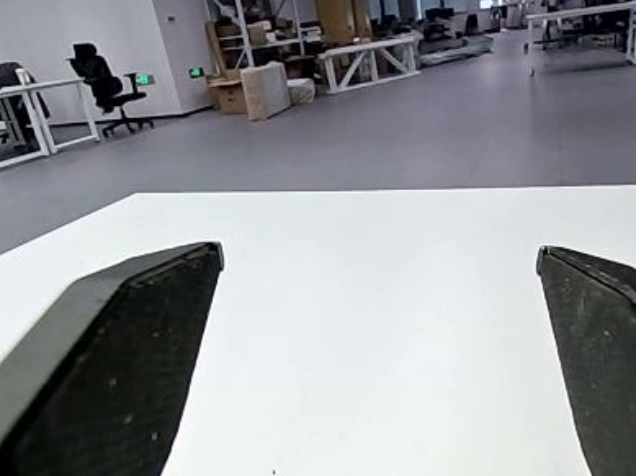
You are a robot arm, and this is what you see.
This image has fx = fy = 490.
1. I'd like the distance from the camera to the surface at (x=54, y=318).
Roughly 0.070 m.
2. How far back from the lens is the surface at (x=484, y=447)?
It's about 0.180 m away.
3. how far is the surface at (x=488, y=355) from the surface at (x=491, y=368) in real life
Best guess: 0.008 m.
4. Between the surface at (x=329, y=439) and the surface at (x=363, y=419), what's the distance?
roughly 0.016 m
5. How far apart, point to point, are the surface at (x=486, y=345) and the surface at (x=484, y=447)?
About 0.058 m.
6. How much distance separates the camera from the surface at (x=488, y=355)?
I'd estimate 0.223 m.
